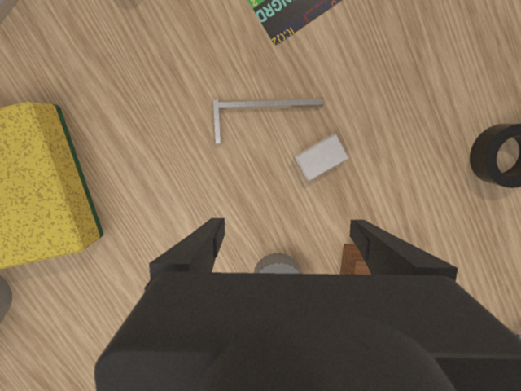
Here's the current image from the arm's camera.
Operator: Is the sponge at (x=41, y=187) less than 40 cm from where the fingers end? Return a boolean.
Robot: True
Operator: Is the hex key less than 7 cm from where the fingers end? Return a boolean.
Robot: False
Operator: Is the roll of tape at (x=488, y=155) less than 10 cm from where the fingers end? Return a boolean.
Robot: False
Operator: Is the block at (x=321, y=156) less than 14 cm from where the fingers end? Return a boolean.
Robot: True
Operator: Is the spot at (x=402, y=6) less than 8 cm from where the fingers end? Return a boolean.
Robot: False
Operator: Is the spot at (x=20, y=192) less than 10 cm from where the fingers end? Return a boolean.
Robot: False
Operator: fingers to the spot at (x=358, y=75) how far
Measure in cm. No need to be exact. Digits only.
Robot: 16
